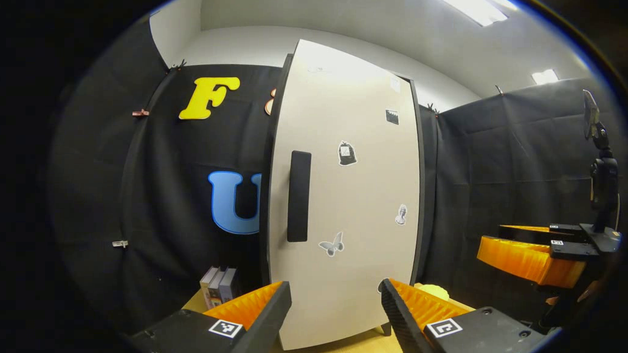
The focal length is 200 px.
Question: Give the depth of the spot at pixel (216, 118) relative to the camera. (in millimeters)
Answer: It's 832 mm away.

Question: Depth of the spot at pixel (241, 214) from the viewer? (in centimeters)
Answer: The depth is 81.0 cm.

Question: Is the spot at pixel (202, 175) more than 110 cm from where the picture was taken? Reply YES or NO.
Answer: NO.

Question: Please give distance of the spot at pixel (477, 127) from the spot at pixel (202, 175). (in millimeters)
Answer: Approximately 1670 mm.

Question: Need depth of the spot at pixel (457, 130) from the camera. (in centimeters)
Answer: 110.0 cm.

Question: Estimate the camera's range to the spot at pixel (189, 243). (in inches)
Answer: Roughly 28.2 in from the viewpoint.

